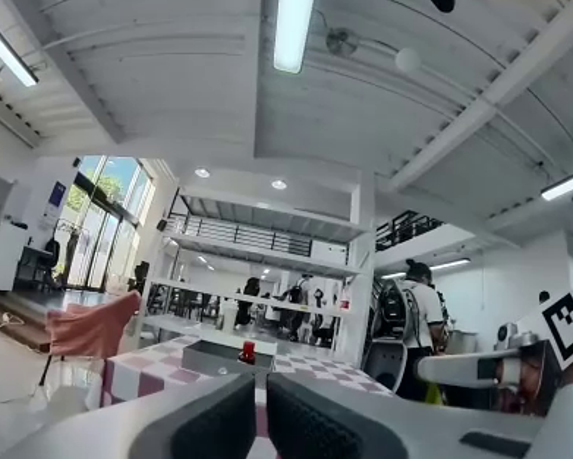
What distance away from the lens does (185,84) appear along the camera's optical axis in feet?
6.383

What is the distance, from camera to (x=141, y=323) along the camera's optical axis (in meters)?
1.520

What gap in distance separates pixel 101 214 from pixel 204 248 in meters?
4.595

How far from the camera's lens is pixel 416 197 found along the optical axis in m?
2.990

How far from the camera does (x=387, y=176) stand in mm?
2969

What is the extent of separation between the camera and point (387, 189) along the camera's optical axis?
2.918m

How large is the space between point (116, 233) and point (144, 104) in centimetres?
465.2

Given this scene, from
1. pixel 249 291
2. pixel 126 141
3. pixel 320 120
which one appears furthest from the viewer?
pixel 249 291

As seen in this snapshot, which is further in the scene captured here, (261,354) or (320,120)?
(320,120)

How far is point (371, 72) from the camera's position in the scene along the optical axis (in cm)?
168.0

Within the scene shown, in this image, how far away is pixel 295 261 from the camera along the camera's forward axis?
80.88 inches

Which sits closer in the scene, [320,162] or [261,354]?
[261,354]

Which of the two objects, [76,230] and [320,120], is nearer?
[320,120]

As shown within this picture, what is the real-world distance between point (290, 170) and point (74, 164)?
14.694ft

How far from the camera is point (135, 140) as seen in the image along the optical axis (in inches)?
103.35

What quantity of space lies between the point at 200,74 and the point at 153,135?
1307mm

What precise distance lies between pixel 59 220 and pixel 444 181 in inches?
262.68

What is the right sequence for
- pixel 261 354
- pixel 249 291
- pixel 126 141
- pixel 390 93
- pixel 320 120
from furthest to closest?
1. pixel 249 291
2. pixel 126 141
3. pixel 320 120
4. pixel 390 93
5. pixel 261 354

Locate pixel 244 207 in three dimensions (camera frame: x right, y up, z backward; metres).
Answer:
(-0.406, 0.218, -2.128)

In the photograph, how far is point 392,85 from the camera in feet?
5.745

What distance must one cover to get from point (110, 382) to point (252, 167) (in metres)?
2.692

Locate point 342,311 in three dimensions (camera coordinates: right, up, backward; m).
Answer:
(0.534, -0.752, -1.964)

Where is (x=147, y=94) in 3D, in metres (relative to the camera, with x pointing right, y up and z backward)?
(-1.456, 1.545, -2.025)
